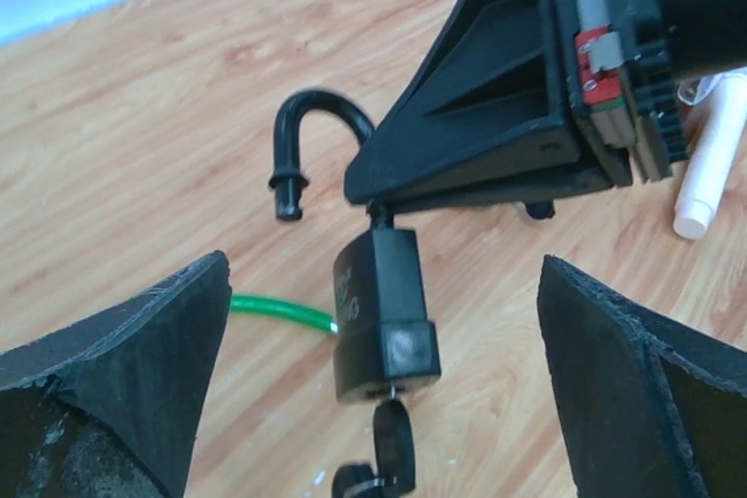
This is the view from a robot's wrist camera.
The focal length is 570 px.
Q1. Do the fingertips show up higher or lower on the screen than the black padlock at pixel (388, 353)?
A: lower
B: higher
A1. B

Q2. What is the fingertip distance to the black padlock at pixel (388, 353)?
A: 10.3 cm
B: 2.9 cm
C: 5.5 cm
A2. B

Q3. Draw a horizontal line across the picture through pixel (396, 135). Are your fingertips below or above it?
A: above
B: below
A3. B

